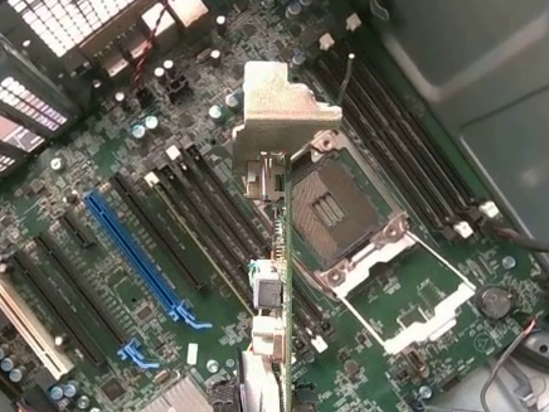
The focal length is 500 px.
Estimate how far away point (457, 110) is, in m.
0.297
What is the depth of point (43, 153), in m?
0.319
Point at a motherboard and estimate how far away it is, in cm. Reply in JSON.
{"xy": [106, 266], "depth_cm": 32.1}
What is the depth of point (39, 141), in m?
0.306
